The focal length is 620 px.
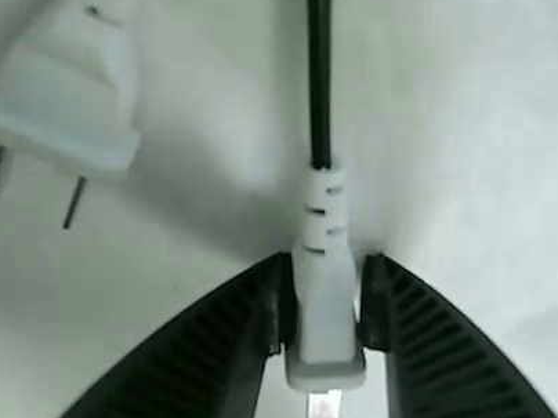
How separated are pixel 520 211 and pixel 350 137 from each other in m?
0.034

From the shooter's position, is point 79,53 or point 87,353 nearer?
point 79,53

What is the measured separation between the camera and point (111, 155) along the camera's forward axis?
0.346 feet

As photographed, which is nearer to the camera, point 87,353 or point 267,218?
point 267,218

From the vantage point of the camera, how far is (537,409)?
0.277 ft

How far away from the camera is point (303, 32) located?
0.094 m

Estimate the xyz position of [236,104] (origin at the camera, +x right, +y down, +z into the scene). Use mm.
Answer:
(-7, -17, 103)

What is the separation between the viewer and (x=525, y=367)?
5.19 inches

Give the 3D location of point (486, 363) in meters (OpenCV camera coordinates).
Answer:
(0.032, 0.024, 0.093)

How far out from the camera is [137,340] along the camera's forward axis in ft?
0.448

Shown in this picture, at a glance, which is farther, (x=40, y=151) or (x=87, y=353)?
(x=87, y=353)

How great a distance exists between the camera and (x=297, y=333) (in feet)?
0.397

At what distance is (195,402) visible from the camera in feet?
0.301

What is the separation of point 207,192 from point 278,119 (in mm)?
20

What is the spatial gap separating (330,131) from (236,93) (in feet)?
0.054

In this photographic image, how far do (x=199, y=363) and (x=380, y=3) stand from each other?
0.061 metres

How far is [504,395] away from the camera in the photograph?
0.087 meters
